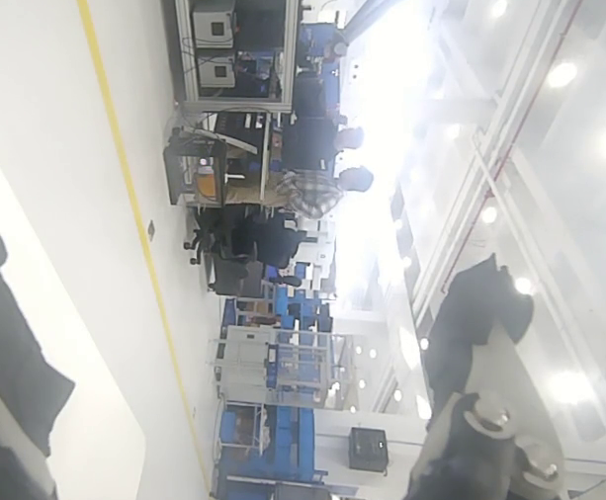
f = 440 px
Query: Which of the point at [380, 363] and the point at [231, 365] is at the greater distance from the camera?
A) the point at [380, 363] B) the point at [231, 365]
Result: A
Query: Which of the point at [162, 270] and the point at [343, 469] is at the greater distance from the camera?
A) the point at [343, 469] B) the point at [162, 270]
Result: A
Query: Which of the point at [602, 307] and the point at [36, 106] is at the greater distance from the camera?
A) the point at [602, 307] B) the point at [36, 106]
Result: A
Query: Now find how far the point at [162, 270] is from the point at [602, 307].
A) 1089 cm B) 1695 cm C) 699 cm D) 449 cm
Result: D
